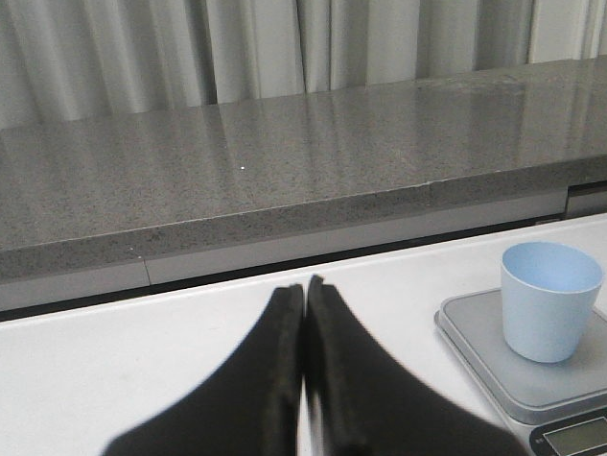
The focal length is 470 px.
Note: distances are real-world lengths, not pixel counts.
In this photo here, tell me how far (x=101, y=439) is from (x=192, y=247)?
0.767ft

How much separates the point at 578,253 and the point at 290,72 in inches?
34.09

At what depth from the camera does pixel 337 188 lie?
0.62m

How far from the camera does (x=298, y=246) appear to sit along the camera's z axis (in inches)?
24.64

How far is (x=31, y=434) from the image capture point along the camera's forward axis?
43.4 cm

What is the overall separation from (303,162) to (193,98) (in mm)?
514

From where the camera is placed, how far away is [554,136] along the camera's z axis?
0.72 meters

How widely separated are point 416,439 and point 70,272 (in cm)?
60.0

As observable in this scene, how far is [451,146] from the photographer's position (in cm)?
72.2

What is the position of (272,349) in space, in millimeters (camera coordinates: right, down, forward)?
(-5, 21, 83)

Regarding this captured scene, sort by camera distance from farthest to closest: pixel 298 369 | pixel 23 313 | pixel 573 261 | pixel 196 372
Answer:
1. pixel 23 313
2. pixel 196 372
3. pixel 573 261
4. pixel 298 369

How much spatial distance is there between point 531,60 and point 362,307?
101.3 cm

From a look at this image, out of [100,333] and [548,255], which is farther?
[100,333]

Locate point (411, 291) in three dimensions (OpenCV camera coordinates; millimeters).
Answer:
(130, 76, 570)

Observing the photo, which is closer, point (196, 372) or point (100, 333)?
point (196, 372)

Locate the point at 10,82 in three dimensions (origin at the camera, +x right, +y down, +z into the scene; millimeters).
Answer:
(-627, -312, 1000)

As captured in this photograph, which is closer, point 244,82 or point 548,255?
point 548,255

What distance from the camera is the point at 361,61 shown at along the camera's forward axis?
1194 millimetres

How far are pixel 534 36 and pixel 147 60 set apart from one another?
965mm

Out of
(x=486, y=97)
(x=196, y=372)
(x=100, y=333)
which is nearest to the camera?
(x=196, y=372)

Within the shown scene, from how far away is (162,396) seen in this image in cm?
46.1

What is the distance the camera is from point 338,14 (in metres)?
1.08

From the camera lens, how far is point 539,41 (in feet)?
3.95
